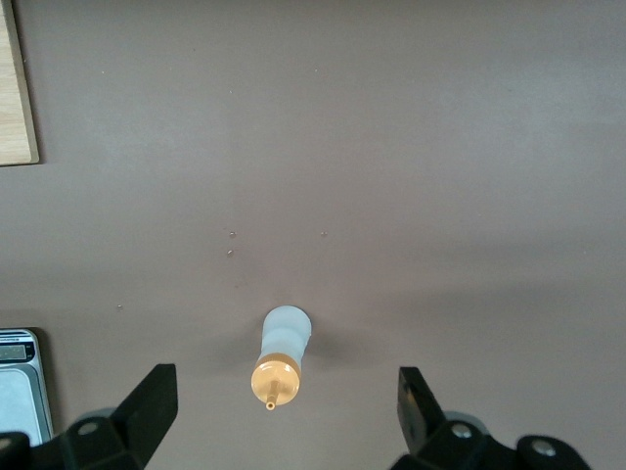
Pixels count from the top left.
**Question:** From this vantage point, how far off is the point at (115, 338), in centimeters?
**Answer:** 57.5

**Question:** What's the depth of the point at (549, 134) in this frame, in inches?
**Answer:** 20.4

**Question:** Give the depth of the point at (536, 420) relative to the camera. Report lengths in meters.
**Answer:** 0.587

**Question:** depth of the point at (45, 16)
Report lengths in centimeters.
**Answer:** 50.2

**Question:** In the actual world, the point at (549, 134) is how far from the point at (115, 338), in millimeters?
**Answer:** 696

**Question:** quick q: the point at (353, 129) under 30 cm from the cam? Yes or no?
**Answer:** no

